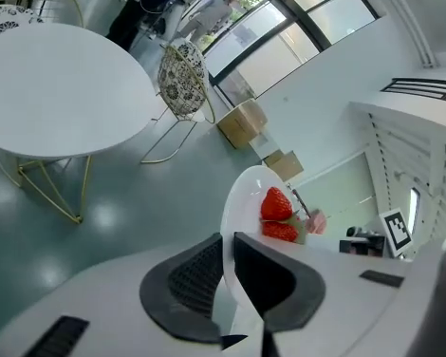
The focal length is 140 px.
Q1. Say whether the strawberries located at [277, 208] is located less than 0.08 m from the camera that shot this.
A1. no

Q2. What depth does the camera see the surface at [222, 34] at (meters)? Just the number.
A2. 2.31

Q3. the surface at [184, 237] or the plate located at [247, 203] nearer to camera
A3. plate located at [247, 203]

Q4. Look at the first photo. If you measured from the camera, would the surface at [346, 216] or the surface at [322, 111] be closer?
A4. surface at [322, 111]

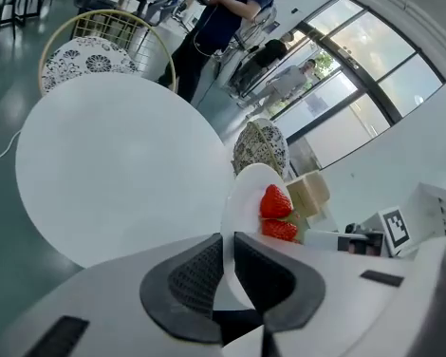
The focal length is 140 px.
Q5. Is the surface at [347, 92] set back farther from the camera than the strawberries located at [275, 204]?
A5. yes

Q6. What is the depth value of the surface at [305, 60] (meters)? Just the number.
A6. 2.42

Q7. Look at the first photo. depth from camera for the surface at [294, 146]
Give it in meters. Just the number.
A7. 3.06

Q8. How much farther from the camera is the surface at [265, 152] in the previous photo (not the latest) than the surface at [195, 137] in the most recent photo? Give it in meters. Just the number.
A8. 2.84

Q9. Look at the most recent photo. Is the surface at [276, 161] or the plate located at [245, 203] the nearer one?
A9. plate located at [245, 203]

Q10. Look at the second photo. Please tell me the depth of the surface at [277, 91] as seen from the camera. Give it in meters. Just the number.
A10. 2.46

